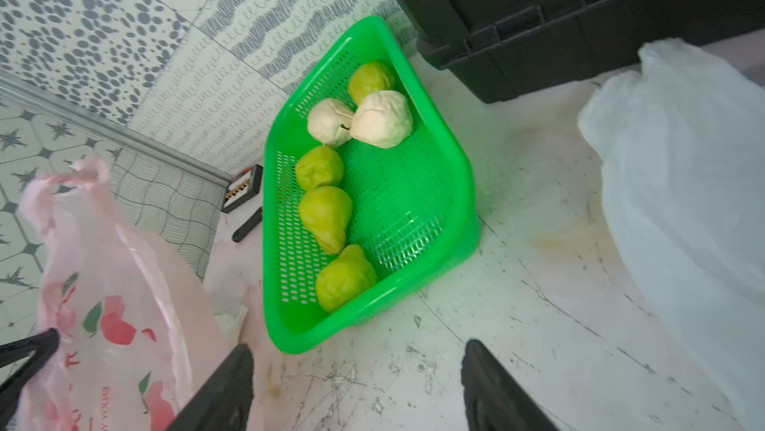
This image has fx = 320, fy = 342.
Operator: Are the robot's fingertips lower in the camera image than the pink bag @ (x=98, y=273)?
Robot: Yes
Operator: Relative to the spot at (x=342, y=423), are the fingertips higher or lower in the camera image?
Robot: Higher
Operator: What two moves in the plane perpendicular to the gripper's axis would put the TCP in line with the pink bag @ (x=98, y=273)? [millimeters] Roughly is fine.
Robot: Left: 237 mm / down: 118 mm
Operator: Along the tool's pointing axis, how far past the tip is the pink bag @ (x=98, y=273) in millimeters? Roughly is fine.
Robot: 162 mm
